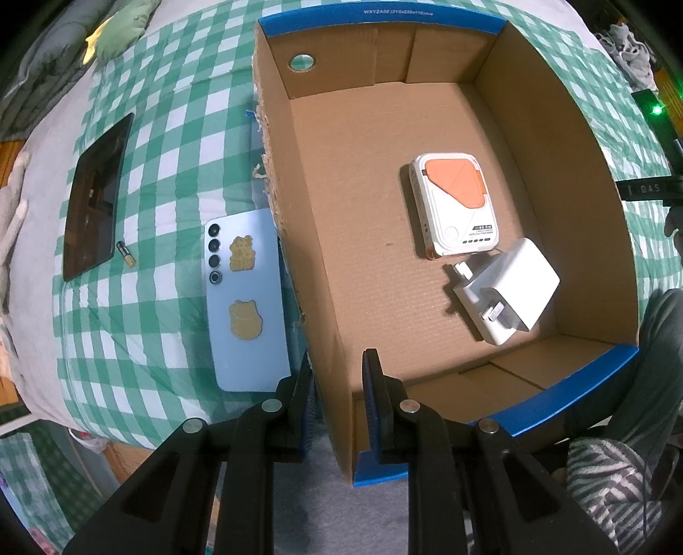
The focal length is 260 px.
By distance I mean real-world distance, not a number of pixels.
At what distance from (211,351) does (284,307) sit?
0.084 m

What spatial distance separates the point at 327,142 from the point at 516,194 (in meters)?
0.190

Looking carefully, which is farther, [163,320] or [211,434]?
[163,320]

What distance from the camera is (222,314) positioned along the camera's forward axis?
0.707 ft

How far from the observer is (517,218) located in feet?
0.669

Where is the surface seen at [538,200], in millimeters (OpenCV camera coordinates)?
(194, -84, 191)

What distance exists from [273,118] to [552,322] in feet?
0.960

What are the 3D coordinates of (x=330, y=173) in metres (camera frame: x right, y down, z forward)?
(-0.008, -0.098, 0.212)

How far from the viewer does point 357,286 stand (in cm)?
21.0

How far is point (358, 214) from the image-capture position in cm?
21.1

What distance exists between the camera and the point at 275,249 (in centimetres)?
21.5

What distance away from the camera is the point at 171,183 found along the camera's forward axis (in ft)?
0.736

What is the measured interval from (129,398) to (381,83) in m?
0.456

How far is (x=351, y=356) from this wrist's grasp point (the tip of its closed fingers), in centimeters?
8.2

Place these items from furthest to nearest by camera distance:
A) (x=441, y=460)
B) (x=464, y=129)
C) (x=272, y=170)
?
(x=464, y=129)
(x=272, y=170)
(x=441, y=460)

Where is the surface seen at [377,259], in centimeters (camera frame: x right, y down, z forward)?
(3.0, -2.3, 21.0)

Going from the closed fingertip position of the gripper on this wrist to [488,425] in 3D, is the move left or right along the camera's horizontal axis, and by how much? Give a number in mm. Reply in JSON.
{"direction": "right", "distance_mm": 46}

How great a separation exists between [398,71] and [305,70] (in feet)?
0.309

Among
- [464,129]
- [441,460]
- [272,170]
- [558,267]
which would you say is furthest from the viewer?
[464,129]

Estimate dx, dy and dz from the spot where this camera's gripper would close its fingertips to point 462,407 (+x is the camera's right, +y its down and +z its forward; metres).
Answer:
(0.081, 0.044, 0.015)

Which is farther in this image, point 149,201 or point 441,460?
point 149,201

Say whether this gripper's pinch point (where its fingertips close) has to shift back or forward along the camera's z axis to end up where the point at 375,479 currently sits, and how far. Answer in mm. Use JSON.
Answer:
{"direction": "back", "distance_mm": 33}

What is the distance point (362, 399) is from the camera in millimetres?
203

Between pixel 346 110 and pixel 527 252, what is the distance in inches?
8.02

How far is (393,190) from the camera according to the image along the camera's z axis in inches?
8.26

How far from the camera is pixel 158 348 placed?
217 mm

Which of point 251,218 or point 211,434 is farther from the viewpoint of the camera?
point 251,218
